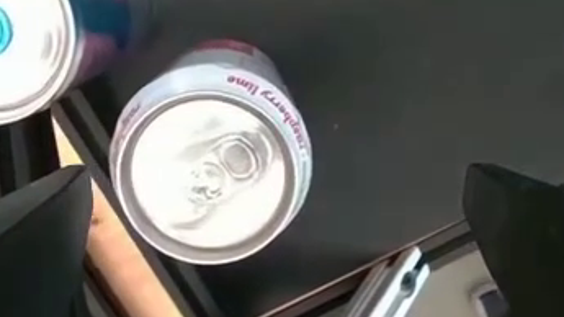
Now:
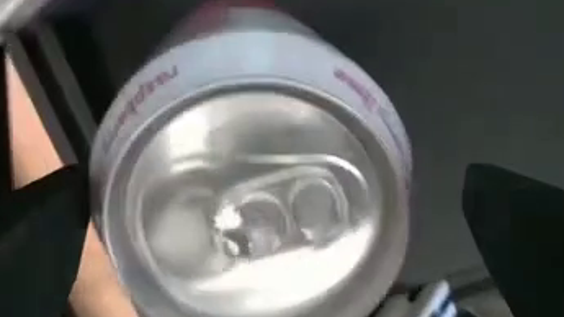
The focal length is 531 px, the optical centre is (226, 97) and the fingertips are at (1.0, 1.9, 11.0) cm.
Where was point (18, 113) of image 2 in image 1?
[62, 149]
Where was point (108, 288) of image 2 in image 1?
[146, 283]
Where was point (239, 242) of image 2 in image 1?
[201, 191]
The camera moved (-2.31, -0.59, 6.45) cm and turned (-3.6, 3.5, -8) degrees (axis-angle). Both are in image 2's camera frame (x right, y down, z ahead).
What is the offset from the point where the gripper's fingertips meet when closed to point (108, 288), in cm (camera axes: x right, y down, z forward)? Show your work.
In image 1: (146, 283)
Lens distortion: small
Corrected for the turn = (146, 283) rotated by (3.6, -3.5, 8) degrees = (92, 233)
Disparity in y = 233 - 288 = -55 px
Pixels from centre = 233 - 97 = 136 px
Depth = (focal length × move down - pixels from centre × move ahead) / disparity = (531 × (-0.59) - 136 × 6.45) / (-55) = (-313.29 - 877.2) / (-55) = -1190.49 / (-55) = 21.6 cm
Right of the camera = (x - centre x) × depth / focal length = (108 - 226) × 21.6 / 531 = -4.8 cm
Down from the camera = (y - centre y) × depth / focal length = (288 - 97) × 21.6 / 531 = 7.8 cm
Offset = (right, down, depth) - fingertips = (-4.8, 7.8, 21.6) - (1.0, 1.9, 11.0) = (-5.8, 5.9, 10.6) cm
Would closing now pinch that exact spot? no
